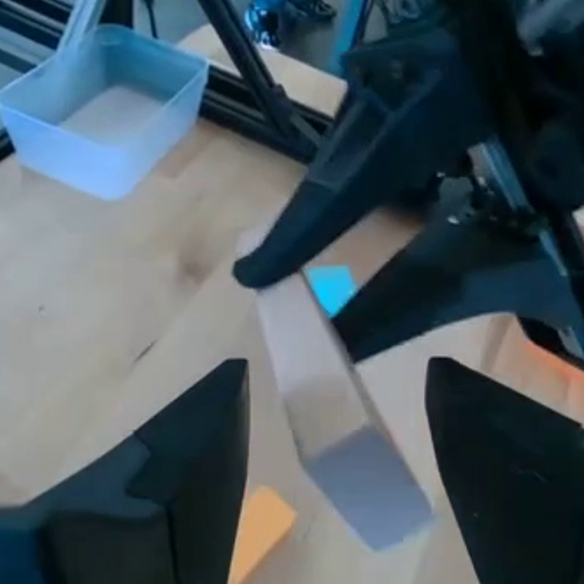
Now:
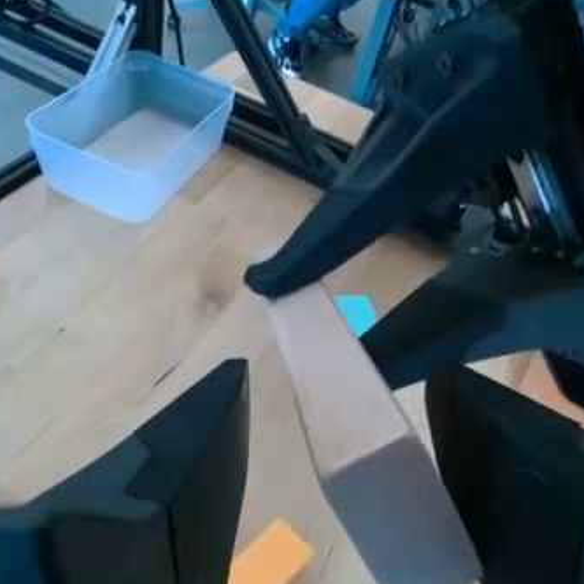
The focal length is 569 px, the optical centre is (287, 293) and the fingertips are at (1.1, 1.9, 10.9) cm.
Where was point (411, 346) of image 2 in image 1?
[382, 321]
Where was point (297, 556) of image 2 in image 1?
[283, 521]
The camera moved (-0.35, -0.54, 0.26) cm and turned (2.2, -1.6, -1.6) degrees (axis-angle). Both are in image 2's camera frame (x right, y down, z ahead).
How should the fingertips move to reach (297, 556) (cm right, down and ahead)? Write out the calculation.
Same point in image 1: (283, 521)
Lens distortion: small, but there's too little parallax to triangulate reliably
Depth by eye: about 33.5 cm
Right of the camera = (x - centre x) * depth / focal length = (297 - 287) * 33.5 / 569 = 0.6 cm
Down from the camera = (y - centre y) * depth / focal length = (556 - 293) * 33.5 / 569 = 15.5 cm
From the fingertips = (right, down, depth) - fingertips = (0.6, 15.5, 33.5) - (1.1, 1.9, 10.9) = (-0.5, 13.6, 22.6) cm
Between the fingers? no
